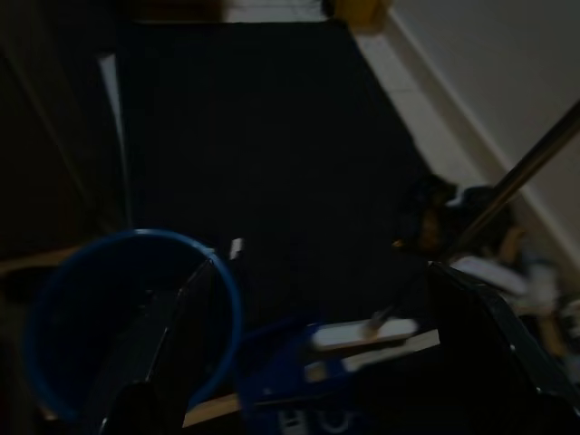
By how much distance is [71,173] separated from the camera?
600 millimetres

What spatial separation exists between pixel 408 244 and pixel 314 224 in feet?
0.787

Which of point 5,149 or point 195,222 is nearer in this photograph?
point 5,149

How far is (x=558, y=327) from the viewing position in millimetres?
884

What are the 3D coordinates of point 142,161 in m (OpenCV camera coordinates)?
(-0.386, -0.141, 0.935)

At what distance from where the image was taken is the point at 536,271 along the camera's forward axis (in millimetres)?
930

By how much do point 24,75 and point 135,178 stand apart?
474 mm

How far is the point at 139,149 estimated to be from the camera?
951 millimetres

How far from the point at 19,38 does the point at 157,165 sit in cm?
53.2

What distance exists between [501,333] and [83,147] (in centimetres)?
62.8

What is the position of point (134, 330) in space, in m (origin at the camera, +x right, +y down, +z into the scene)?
(-0.033, 0.024, 0.076)

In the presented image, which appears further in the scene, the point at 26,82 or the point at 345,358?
the point at 345,358

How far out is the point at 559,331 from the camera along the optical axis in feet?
2.889

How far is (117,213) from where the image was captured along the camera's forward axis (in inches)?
29.18

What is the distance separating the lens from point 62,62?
1.517 ft

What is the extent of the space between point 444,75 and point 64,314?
1.232 m

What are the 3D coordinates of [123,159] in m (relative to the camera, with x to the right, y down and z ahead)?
(-0.430, -0.144, 0.925)

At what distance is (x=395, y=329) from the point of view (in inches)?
25.77

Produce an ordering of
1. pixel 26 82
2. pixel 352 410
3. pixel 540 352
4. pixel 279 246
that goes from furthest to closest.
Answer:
pixel 279 246 > pixel 352 410 > pixel 26 82 > pixel 540 352

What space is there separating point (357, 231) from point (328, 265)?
0.127 m

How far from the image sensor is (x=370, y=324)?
0.623 m

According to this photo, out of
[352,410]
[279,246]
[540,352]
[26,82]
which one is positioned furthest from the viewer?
[279,246]

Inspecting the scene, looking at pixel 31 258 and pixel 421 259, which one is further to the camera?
pixel 421 259
